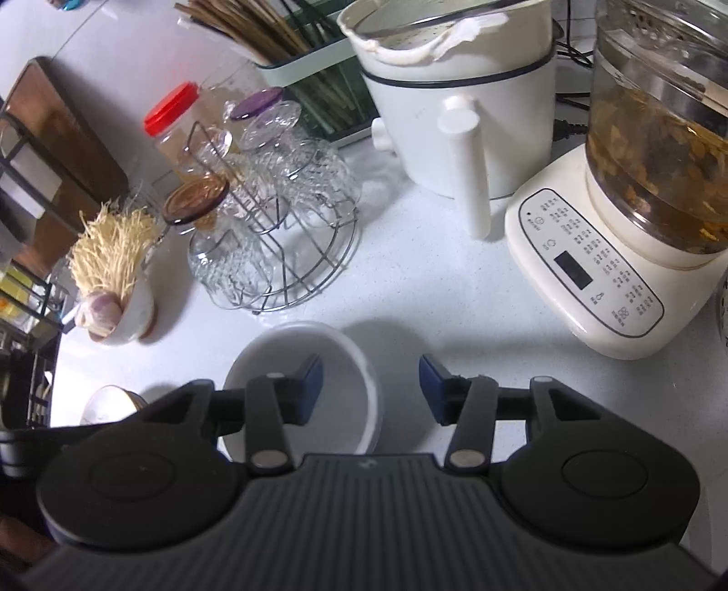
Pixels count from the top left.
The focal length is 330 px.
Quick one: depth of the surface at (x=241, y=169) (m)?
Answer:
Looks like 0.250 m.
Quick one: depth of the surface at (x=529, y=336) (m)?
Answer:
Looks like 0.231 m.
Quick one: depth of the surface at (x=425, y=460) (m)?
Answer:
Looks like 0.055 m.
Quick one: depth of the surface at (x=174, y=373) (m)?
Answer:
Looks like 0.327 m.
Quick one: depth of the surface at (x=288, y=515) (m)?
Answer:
Looks like 0.041 m.
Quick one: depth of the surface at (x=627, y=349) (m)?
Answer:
Looks like 0.169 m.
